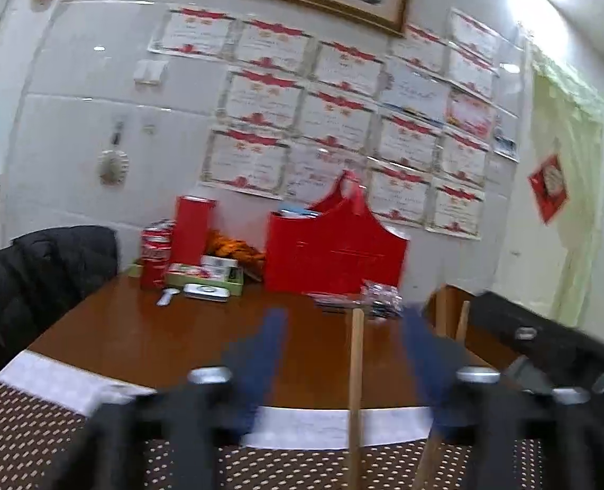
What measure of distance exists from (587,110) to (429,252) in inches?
58.46

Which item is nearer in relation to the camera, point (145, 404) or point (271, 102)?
point (145, 404)

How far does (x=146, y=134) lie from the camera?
919 mm

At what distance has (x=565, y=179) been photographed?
1425 mm

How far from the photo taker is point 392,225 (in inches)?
44.22

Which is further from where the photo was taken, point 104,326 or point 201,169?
point 201,169

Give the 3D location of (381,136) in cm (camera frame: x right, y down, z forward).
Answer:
(26.8, -37.6, 106.2)

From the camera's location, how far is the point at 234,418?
73 mm

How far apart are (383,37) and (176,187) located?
895mm

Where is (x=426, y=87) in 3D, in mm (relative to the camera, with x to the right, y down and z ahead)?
(454, -594, 1063)

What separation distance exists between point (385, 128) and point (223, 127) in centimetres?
54.9

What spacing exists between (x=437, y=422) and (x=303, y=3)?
1.23 meters

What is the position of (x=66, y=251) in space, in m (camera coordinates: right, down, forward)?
(-0.501, 0.018, 0.559)

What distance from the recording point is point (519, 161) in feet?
3.97

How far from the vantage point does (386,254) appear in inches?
36.11

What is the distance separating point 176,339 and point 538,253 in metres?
1.77

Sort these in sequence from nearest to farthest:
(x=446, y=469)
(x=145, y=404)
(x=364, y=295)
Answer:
(x=145, y=404), (x=446, y=469), (x=364, y=295)

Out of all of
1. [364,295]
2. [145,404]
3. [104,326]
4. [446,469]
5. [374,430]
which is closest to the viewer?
[145,404]

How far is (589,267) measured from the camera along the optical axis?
1482 mm

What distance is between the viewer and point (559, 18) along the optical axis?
3.796ft

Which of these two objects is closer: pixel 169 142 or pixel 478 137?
pixel 169 142

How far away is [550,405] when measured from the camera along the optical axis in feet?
0.20

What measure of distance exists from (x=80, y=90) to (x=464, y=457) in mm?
1348
